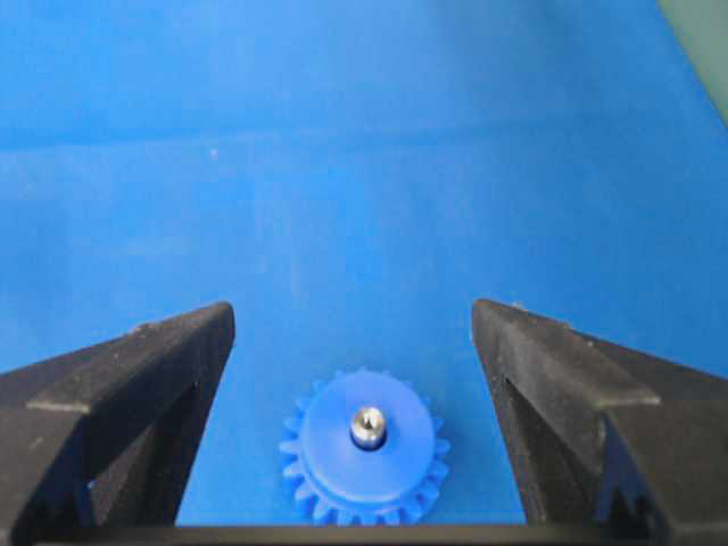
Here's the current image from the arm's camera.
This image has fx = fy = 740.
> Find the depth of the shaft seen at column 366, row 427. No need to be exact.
26cm
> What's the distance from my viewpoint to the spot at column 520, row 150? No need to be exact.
39cm
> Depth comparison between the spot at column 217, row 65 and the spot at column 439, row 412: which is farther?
the spot at column 217, row 65
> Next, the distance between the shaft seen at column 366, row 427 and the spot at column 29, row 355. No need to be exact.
16cm
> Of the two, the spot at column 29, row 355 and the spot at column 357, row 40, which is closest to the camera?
the spot at column 29, row 355
